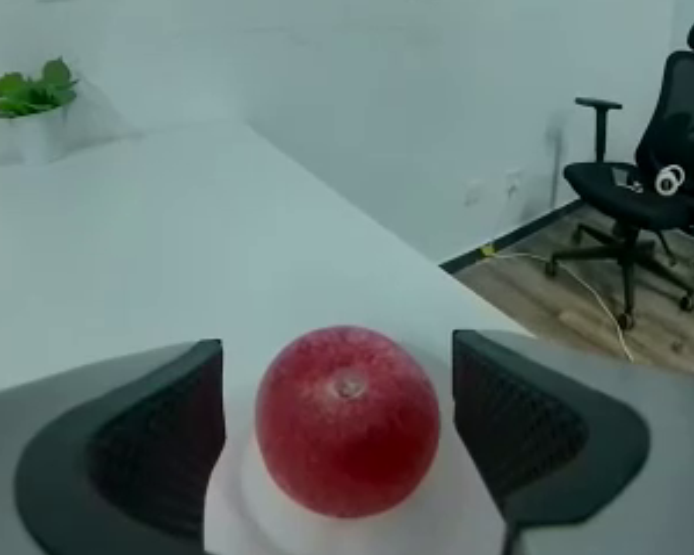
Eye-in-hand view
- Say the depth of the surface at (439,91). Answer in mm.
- 955 mm or so.
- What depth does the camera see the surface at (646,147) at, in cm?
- Maybe 124.8 cm.
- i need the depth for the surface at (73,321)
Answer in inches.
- Its depth is about 9.1 in.
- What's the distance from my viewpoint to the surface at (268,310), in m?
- Looks like 0.261 m.
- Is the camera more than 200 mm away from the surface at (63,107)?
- yes
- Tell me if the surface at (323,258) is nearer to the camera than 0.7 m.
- yes
